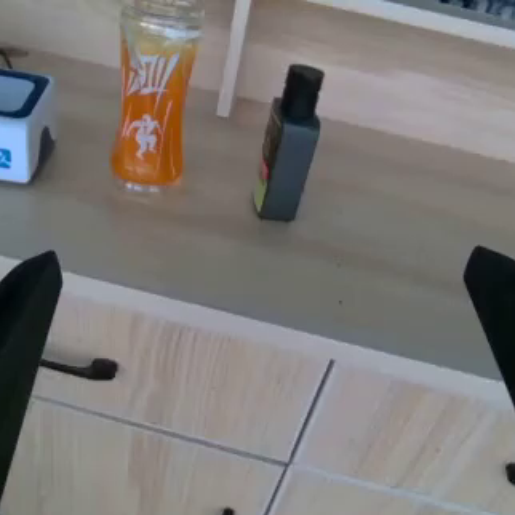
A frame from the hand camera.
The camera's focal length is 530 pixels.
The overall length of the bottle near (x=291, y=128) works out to 0.136 m.
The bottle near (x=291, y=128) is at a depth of 0.446 m.
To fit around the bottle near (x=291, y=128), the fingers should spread 0.046 m.
